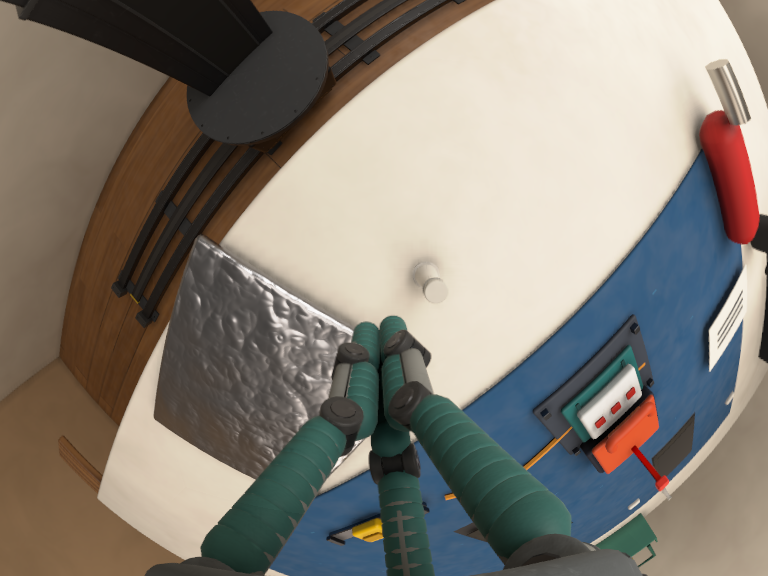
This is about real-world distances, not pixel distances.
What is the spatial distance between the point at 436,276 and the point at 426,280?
0.035ft

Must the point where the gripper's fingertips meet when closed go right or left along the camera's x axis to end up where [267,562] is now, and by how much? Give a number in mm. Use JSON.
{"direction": "left", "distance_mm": 24}

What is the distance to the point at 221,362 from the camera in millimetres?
272

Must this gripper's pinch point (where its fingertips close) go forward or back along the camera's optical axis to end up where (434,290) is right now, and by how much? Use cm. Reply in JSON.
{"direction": "forward", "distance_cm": 4.6}

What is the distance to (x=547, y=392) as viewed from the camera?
303mm

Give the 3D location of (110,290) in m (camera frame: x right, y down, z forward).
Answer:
(-1.368, 0.013, 1.022)

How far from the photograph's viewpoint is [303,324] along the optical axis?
0.26 metres

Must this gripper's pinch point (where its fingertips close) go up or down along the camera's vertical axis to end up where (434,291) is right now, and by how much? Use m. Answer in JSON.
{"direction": "up", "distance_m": 0.029}

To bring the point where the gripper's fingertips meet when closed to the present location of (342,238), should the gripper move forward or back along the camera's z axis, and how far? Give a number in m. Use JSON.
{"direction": "forward", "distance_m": 0.088}

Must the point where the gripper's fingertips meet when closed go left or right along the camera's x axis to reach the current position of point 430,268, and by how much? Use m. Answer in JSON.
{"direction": "right", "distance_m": 0.040}

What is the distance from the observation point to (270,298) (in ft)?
0.83

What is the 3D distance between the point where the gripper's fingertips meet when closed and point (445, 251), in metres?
0.13

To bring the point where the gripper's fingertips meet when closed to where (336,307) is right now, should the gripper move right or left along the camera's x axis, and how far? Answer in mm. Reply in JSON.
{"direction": "left", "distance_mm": 43}

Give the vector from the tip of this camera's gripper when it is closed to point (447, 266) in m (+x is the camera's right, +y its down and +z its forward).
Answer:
(0.059, -0.051, 0.097)

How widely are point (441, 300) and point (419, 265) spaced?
0.169 feet

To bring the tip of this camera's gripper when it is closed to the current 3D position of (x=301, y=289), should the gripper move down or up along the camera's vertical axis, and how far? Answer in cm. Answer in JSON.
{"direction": "up", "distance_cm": 3.1}

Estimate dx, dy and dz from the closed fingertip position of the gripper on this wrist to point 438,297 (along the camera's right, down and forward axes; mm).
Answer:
(41, -25, 48)

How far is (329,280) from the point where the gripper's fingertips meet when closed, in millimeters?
116

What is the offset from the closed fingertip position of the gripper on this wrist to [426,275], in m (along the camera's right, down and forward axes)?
(0.035, -0.042, 0.067)
